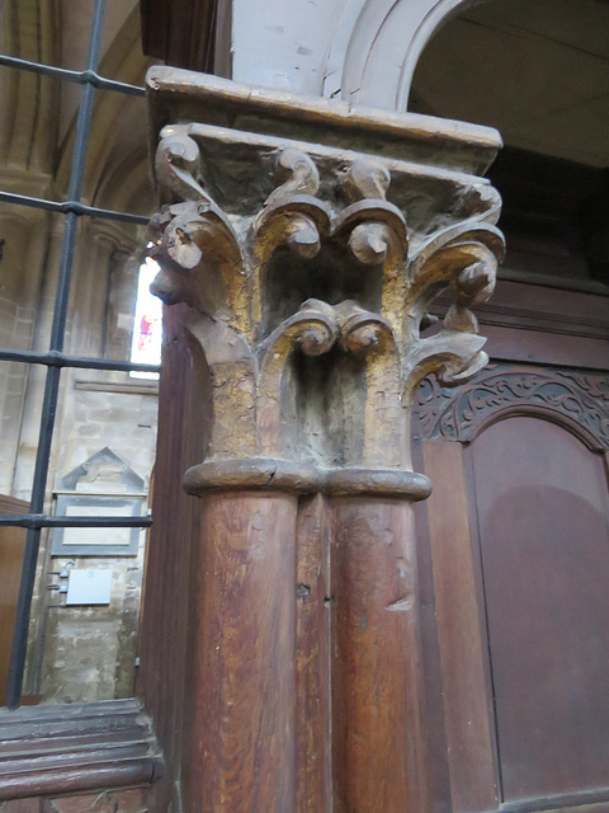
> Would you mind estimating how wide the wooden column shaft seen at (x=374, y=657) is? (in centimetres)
8.0 centimetres
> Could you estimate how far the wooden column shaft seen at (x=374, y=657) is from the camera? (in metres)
0.736 metres
